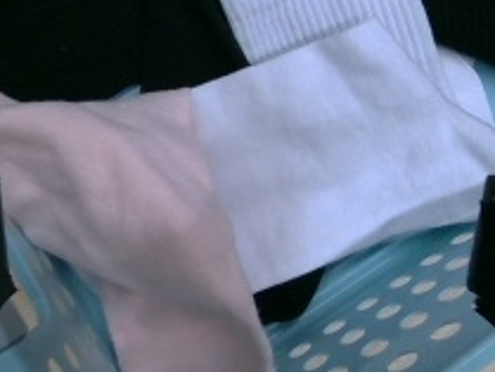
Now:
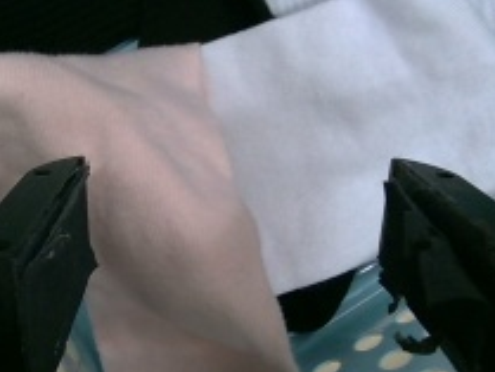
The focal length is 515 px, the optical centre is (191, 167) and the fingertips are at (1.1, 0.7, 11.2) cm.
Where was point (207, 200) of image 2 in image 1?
[193, 207]
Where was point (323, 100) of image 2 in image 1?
[290, 130]
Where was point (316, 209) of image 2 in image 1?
[288, 219]
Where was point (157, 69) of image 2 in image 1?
[156, 109]
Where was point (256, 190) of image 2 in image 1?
[239, 204]
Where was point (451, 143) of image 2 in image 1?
[396, 162]
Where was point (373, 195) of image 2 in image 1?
[335, 206]
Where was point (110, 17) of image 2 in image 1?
[116, 69]
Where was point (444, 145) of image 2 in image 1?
[391, 164]
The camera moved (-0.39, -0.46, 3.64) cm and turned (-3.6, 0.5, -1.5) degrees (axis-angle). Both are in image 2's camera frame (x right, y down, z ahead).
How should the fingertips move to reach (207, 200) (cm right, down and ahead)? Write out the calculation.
In image 1: (193, 207)
Lens distortion: small
Without the rotation = (193, 207) rotated by (3.6, -0.5, 1.5) degrees = (188, 175)
Parallax in y = 175 - 200 = -25 px
Pixels from centre = 175 - 167 = 8 px
Depth = (focal length * move down - pixels from centre * move ahead) / parallax = (515 * (-0.46) - 8 * 3.64) / (-25) = (-236.9 - 29.12) / (-25) = -266.02 / (-25) = 10.6 cm
Right of the camera = (x - centre x) * depth / focal length = (207 - 191) * 10.6 / 515 = 0.3 cm
Down from the camera = (y - centre y) * depth / focal length = (200 - 167) * 10.6 / 515 = 0.7 cm
From the fingertips = (right, down, depth) - fingertips = (0.3, 0.7, 10.6) - (1.1, 0.7, 11.2) = (-0.8, 0.0, -0.6) cm
Would closing now pinch that exact spot? yes
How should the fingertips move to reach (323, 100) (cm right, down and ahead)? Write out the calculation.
In image 1: (290, 130)
Lens distortion: small
Without the rotation = (290, 130) rotated by (3.6, -0.5, 1.5) degrees = (287, 100)
Parallax in x = 287 - 323 = -36 px
Pixels from centre = 287 - 191 = 96 px
Depth = (focal length * move right - pixels from centre * move ahead) / parallax = (515 * (-0.39) - 96 * 3.64) / (-36) = (-200.85 - 349.44) / (-36) = -550.29 / (-36) = 15.3 cm
Right of the camera = (x - centre x) * depth / focal length = (323 - 191) * 15.3 / 515 = 3.9 cm
Down from the camera = (y - centre y) * depth / focal length = (100 - 167) * 15.3 / 515 = -2.0 cm
From the fingertips = (right, down, depth) - fingertips = (3.9, -2.0, 15.3) - (1.1, 0.7, 11.2) = (2.8, -2.7, 4.1) cm
Would closing now pinch that exact spot? no
